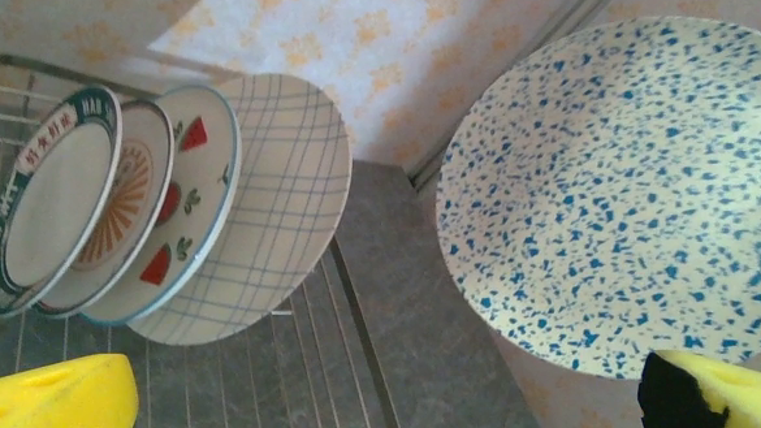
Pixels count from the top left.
How much further along its pointing direction must the tool tip go to reach the level of the blue-speckled plate seen at x=614, y=172?

0.243 m along the approach axis.

Looking at the image, how far left or right of the fingertips is the blue-speckled plate seen at x=614, y=172?

That's 0.152 m right.

